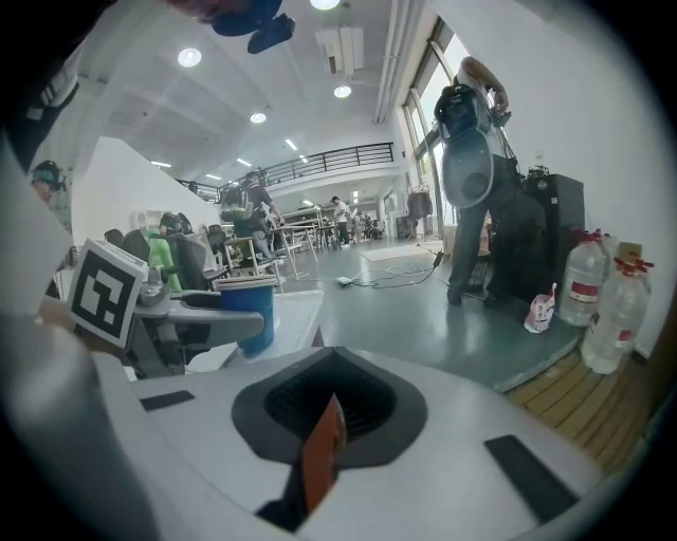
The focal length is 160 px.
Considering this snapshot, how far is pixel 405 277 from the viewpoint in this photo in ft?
5.515

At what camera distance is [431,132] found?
2.700m

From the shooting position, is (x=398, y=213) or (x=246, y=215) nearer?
(x=246, y=215)

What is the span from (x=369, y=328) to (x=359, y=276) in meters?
1.025

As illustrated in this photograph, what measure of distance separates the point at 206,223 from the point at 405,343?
5.562 meters

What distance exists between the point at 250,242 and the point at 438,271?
202.9 cm

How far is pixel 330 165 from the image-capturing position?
17.637 ft

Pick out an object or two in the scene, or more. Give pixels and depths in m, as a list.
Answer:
- cup (248, 299): 0.165 m

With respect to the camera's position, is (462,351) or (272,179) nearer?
(462,351)

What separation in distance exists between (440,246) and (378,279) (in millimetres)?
2023

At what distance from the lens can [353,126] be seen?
4781 millimetres

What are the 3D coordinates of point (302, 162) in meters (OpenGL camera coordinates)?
(-1.316, 4.046, -5.420)

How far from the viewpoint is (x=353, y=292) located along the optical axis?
5.109 ft

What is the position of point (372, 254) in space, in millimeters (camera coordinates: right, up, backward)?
(732, 268, -3149)

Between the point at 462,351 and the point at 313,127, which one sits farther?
the point at 313,127

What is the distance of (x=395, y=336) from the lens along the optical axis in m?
0.862

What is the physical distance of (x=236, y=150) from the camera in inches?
203.50

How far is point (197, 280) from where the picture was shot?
1.060 meters
